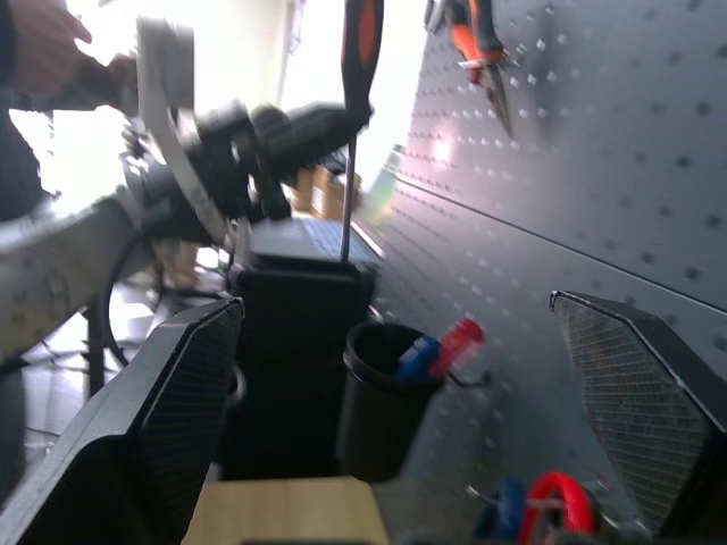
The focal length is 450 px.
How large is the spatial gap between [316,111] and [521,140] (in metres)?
0.16

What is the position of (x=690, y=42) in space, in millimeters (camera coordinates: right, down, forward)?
(156, -108, 207)

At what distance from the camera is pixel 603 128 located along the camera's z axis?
0.25 meters

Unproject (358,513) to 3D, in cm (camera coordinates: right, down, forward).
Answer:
(0.1, 30.3, 55.5)

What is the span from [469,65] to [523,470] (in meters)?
0.30

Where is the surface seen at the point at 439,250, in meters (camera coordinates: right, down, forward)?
(0.083, -0.022, 0.453)

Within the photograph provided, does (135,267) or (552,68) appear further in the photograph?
(552,68)

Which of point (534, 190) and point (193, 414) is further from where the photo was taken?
point (534, 190)

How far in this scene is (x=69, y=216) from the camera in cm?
22.4

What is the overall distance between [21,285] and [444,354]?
25.4 cm

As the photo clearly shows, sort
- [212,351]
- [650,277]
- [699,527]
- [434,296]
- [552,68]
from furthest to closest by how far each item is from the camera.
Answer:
1. [434,296]
2. [552,68]
3. [650,277]
4. [212,351]
5. [699,527]

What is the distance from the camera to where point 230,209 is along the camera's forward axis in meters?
0.24

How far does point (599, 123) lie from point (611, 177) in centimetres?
3.6

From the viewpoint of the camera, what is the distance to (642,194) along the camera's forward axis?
226 mm

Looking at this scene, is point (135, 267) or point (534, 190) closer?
point (135, 267)

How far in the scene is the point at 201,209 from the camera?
0.23m

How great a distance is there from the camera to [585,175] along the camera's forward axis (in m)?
0.26

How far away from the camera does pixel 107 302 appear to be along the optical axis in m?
0.25

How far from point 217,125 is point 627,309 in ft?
0.68

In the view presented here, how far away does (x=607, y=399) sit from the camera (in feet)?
0.28

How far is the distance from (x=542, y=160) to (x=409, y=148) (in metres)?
0.27

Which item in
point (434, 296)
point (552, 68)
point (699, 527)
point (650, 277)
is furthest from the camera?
point (434, 296)

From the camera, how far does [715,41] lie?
0.20m
